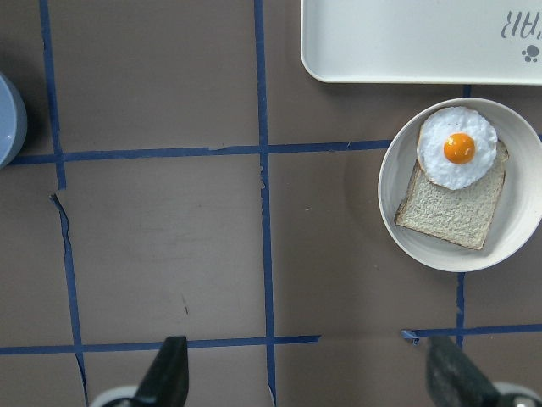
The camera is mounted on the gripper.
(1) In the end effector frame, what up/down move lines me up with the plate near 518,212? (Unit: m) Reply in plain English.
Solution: In the gripper frame, the vertical correction needed to align with the plate near 518,212 is 0.013 m up.
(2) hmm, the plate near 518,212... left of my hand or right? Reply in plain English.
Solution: Horizontally, the plate near 518,212 is offset from the gripper to the right.
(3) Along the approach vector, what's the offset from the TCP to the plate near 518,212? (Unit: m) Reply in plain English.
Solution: Projected onto the approach axis, the distance from the fingertips to the plate near 518,212 comes to 0.315 m.
